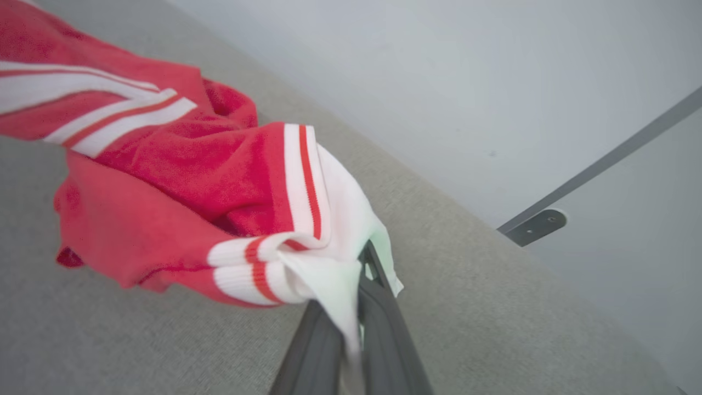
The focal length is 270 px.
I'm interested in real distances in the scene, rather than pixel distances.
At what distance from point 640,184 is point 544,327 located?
0.940 ft

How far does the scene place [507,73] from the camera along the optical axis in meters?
0.331

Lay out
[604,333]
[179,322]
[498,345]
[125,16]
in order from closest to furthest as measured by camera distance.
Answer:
[179,322] → [498,345] → [604,333] → [125,16]

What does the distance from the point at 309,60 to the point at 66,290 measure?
1.493 ft

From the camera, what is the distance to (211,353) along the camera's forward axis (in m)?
0.169

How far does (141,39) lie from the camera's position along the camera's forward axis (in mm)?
313

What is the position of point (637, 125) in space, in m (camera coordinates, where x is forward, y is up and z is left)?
(0.290, 0.080, -0.323)

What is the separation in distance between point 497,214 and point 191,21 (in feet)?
1.836

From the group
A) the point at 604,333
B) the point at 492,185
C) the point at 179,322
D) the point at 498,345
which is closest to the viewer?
the point at 179,322

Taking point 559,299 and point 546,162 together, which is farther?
point 546,162

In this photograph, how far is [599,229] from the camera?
42.5 centimetres

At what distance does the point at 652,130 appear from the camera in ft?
0.967

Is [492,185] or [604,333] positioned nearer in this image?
[604,333]

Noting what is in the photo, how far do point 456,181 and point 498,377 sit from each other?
32.9 centimetres

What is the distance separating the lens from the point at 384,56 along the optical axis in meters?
0.406

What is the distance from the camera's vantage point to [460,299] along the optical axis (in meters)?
0.231

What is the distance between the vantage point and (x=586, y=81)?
29.1cm

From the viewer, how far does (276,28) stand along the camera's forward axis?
0.479m

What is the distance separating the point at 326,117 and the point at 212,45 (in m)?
0.177

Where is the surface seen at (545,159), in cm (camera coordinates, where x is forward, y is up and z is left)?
(37.1, 5.1, -27.2)

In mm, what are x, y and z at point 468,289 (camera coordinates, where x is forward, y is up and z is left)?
(238, -82, -104)

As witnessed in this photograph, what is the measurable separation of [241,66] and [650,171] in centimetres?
54.7

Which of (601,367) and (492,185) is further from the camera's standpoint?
(492,185)
